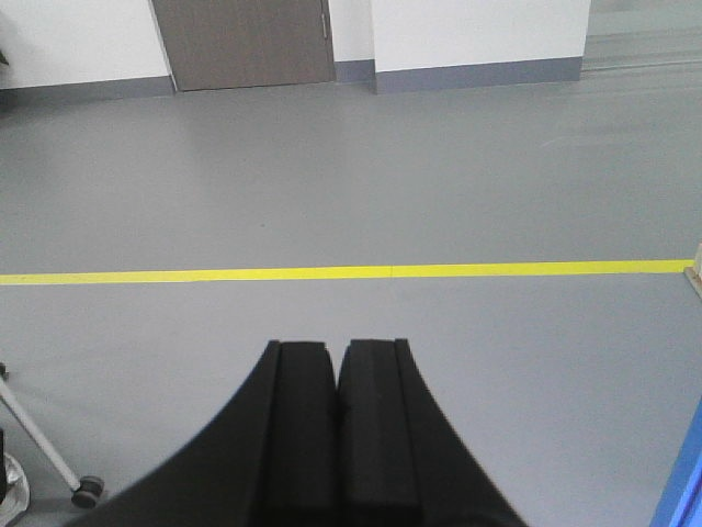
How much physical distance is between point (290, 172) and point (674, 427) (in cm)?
149.1

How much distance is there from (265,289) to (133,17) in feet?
6.798

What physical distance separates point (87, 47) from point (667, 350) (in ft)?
10.036

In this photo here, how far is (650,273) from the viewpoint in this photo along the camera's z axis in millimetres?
1415

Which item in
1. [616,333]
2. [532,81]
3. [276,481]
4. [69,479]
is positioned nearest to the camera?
[276,481]

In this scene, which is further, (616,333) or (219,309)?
(219,309)

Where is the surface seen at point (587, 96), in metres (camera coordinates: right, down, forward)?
(1.078, -0.622, 2.375)

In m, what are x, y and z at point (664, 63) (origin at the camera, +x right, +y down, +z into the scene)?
(1.519, -0.823, 2.557)

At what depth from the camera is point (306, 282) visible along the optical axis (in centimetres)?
155.3

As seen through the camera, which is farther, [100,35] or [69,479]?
[100,35]

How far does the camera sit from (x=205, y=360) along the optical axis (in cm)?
135.2

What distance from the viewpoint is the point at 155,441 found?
1173 millimetres

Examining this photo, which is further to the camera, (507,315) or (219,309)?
(219,309)

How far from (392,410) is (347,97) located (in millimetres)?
2722

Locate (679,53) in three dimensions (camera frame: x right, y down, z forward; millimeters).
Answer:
(1591, -870, 2556)

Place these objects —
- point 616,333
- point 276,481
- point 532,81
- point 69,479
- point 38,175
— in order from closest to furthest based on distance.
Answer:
point 276,481 → point 69,479 → point 616,333 → point 38,175 → point 532,81

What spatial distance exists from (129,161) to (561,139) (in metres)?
1.777

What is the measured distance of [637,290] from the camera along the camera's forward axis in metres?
1.371

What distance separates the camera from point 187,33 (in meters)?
2.914

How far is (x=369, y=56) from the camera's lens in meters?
2.845

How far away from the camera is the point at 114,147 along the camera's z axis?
100.06 inches

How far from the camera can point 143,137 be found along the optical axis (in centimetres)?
260.6

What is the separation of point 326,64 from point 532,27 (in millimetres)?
1030
